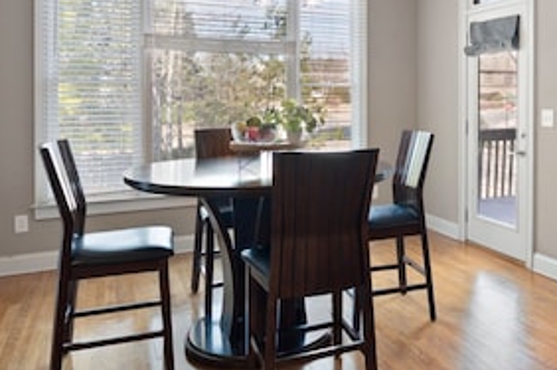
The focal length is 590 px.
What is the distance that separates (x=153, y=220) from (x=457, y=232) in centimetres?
252

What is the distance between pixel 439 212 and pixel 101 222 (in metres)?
2.83

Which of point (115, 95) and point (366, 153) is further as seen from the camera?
point (115, 95)

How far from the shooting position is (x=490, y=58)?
14.8ft

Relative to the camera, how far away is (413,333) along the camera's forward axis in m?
3.26

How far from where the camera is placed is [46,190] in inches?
191

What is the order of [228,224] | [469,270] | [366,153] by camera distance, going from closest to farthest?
[366,153] → [228,224] → [469,270]

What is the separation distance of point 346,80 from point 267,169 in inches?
101

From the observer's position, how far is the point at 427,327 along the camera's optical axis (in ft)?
10.9

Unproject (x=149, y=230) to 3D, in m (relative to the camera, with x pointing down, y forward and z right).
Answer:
(0.21, 3.27, -0.61)

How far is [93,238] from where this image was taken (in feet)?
10.3

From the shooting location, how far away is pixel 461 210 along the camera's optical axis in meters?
5.09

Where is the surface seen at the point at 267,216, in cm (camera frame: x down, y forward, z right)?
(14, 301, -3)

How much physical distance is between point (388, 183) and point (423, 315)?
7.34ft

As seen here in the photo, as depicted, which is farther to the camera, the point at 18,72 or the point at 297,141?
the point at 18,72

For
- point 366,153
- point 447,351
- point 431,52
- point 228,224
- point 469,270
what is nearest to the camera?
point 366,153

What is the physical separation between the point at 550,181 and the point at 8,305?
356 cm

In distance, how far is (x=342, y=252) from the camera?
2.50 m

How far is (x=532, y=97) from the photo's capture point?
4041 millimetres

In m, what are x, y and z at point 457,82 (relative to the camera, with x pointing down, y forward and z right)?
(-0.89, 4.95, 1.56)

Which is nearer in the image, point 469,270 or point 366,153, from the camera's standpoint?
point 366,153

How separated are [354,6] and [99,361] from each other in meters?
3.56

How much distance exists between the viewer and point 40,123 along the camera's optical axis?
4.75 meters
